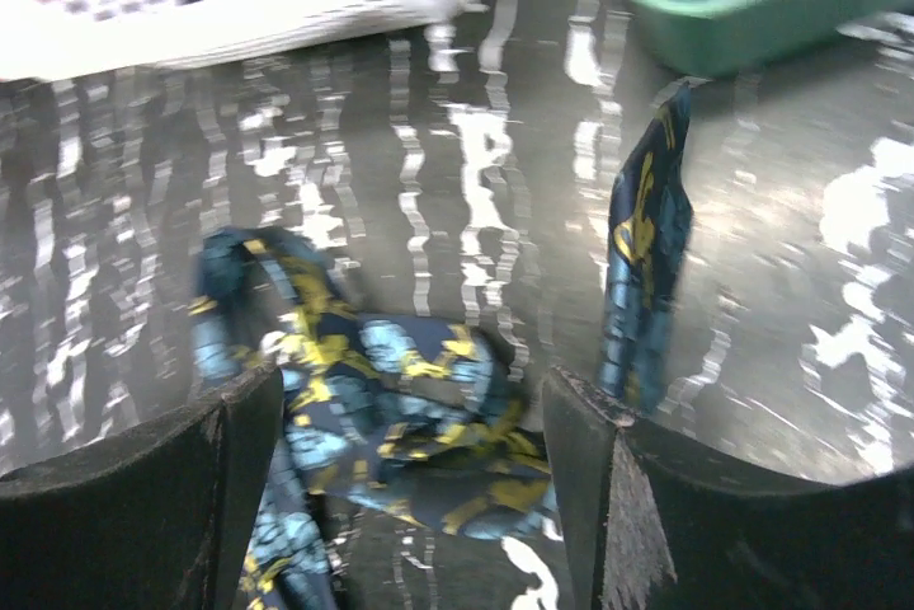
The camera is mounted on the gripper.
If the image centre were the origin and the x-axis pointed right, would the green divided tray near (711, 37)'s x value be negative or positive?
Positive
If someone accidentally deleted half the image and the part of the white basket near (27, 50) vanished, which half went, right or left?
Left
